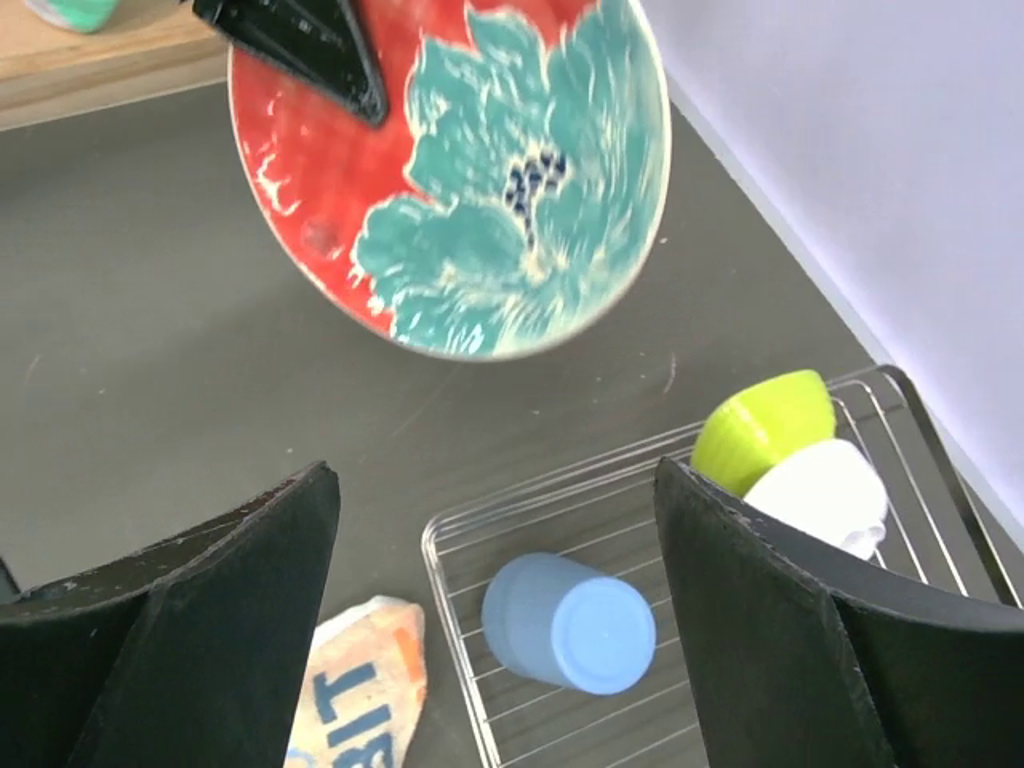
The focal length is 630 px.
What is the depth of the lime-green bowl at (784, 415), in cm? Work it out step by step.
Physical size ≈ 5.1 cm
Opposite edges: (738, 394), (781, 459)
Size in the image = √((781 − 738)² + (459 − 394)²) = 78 px
Depth = focal length × physical size / size in the image = 630 × 5.1 / 78 = 41.2 cm
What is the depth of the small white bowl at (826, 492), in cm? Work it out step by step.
Physical size ≈ 8.0 cm
Opposite edges: (777, 464), (886, 515)
Size in the image = √((886 − 777)² + (515 − 464)²) = 120 px
Depth = focal length × physical size / size in the image = 630 × 8.0 / 120 = 42.0 cm
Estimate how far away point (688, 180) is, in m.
0.635
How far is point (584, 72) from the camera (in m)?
0.254
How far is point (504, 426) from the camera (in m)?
0.519
